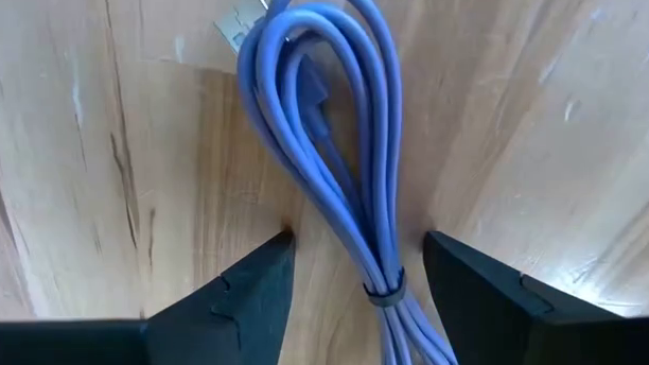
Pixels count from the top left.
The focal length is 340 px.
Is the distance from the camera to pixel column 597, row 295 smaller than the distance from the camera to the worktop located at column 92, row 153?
Nope
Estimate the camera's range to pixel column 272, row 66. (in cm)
7
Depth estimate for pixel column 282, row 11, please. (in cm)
8
